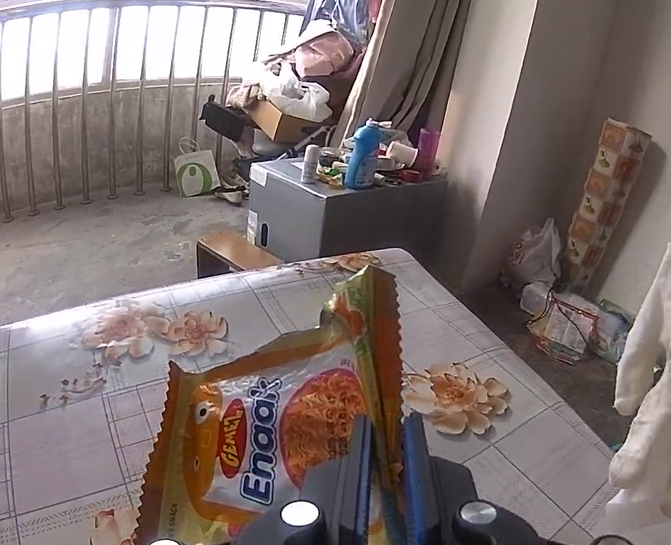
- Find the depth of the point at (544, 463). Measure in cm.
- The point at (544, 463) sits about 32.6 cm away.
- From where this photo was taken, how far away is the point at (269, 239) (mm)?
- The camera is 1313 mm from the point at (269, 239).
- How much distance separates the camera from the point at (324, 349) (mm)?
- It's roughly 134 mm from the lens.
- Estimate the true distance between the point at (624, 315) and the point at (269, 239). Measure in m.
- It comes to 1.431 m.
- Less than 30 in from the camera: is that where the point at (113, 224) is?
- no
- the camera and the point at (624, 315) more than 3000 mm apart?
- no
